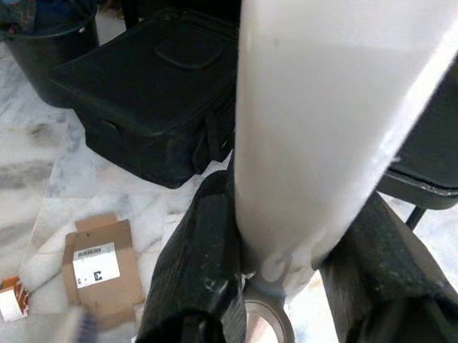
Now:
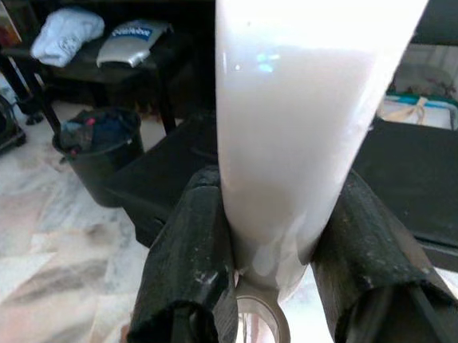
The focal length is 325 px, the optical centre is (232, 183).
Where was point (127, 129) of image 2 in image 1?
[79, 15]
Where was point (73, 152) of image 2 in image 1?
[10, 31]
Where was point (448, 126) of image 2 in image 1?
hidden
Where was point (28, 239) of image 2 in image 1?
out of view
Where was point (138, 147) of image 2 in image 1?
[92, 38]
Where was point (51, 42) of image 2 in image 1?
out of view
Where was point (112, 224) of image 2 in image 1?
[59, 125]
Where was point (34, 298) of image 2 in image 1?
out of view
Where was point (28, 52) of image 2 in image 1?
out of view
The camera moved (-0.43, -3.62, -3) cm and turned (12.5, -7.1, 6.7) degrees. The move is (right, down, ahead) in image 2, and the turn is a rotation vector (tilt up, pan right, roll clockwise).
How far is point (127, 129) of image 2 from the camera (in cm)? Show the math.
Same point in image 1: (79, 15)
Lens distortion: small
Corrected for the turn = (79, 15) rotated by (-12.5, 7.1, -6.7) degrees = (123, 116)
Parallax in y = 116 - 129 = -13 px
Pixels from centre = 116 - 183 = -67 px
Depth = (focal length * move down - pixels from centre * move ahead) / parallax = (325 * (-3.62) - (-67) * (-3)) / (-13) = (-1176.5 - 201) / (-13) = -1377.5 / (-13) = 106.0 cm
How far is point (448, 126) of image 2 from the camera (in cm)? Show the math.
Same point in image 1: hidden, so can't triangulate
Depth by eye ~ 95.0 cm
